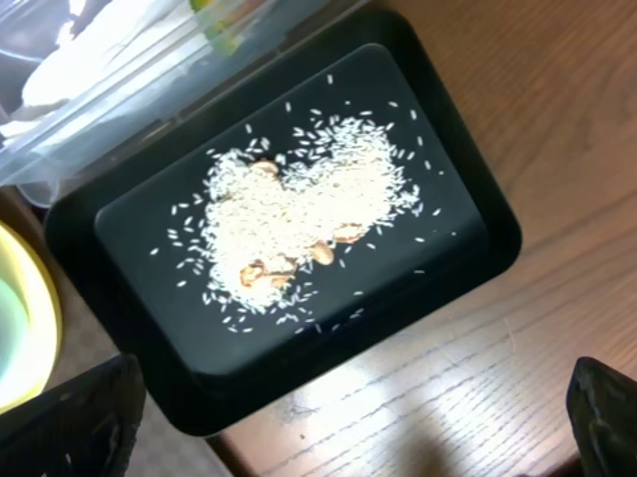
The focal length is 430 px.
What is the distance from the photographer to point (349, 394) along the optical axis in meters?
0.334

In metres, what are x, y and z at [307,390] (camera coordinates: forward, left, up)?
(0.336, 0.008, -0.118)

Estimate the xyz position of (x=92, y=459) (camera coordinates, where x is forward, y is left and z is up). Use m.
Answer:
(0.085, 0.043, -0.042)

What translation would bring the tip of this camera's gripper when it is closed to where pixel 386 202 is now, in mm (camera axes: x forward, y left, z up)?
(211, -42, 61)

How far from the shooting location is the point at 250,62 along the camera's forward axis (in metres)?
0.290

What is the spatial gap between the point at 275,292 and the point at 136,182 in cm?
12.7

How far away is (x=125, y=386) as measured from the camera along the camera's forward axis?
92 mm

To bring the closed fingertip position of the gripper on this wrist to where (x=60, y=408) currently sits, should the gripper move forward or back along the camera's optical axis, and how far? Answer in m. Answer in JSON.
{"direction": "back", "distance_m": 0.021}

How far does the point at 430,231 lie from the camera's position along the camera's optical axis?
0.307 metres

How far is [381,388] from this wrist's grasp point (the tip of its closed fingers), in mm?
254

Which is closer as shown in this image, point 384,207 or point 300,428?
point 384,207

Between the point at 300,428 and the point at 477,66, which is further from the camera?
the point at 300,428

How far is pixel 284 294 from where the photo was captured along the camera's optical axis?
32.2cm

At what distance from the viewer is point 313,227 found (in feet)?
1.021

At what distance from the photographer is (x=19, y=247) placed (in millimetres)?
320

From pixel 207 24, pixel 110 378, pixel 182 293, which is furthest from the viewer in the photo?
pixel 182 293

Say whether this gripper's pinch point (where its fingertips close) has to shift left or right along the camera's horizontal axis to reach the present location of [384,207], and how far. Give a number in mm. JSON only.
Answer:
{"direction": "right", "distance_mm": 41}

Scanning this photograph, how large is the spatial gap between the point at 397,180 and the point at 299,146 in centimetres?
7.4

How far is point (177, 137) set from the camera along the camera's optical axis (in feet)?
1.008

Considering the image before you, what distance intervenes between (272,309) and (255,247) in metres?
0.049

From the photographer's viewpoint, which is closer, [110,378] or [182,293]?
[110,378]

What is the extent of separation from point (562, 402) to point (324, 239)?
0.226 meters

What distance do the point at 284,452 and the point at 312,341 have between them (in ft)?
0.321

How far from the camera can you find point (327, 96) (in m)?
0.299

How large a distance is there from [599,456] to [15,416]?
103 mm

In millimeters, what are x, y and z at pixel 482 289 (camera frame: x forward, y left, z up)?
(314, -123, -38)

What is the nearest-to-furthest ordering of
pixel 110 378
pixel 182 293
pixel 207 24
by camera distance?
pixel 110 378 < pixel 207 24 < pixel 182 293
